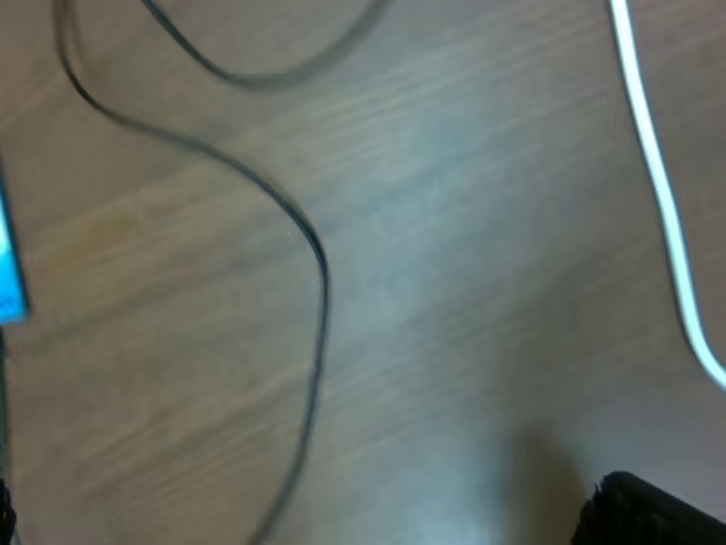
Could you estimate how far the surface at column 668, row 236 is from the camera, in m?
0.37 metres
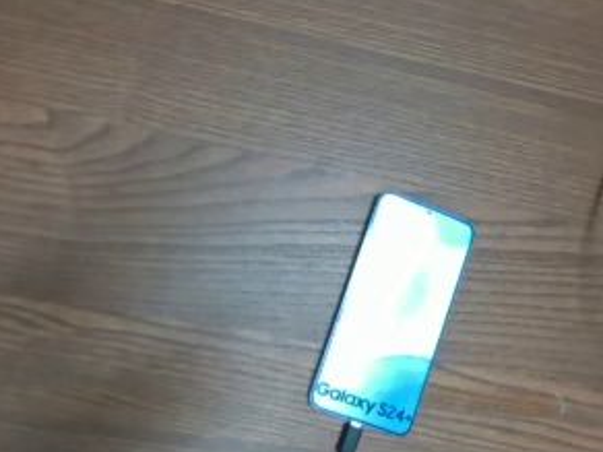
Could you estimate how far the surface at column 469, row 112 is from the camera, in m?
0.50 metres
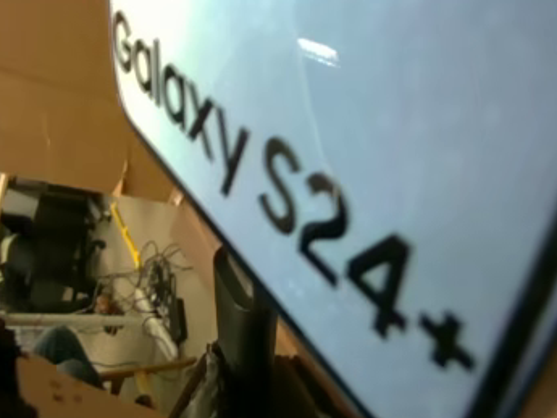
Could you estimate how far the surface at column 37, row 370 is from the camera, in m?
0.28 metres
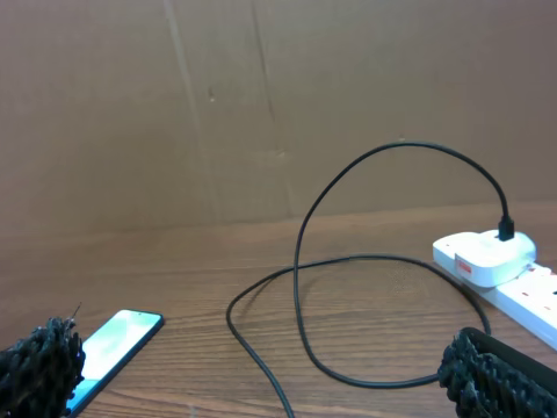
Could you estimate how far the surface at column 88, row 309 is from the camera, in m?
0.51 metres
